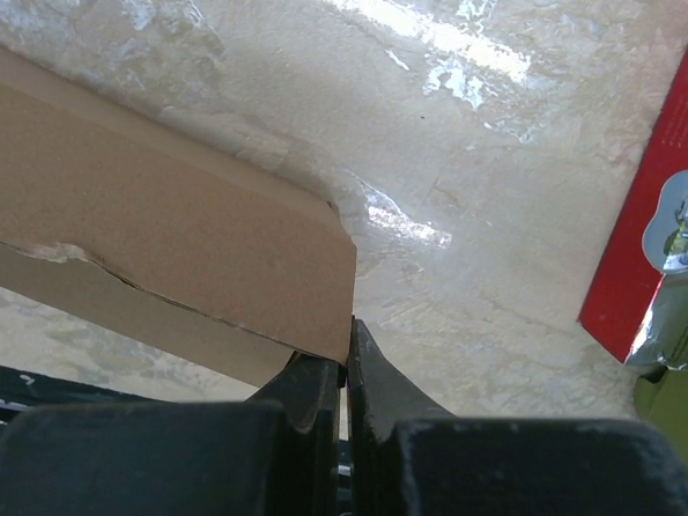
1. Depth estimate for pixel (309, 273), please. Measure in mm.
~131 mm
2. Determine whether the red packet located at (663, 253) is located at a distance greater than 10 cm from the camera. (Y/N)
Y
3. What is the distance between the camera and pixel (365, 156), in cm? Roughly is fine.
~22 cm
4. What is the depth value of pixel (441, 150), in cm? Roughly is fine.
~23 cm
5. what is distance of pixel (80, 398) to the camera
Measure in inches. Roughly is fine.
~11 in
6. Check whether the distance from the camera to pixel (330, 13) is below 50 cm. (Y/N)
Y
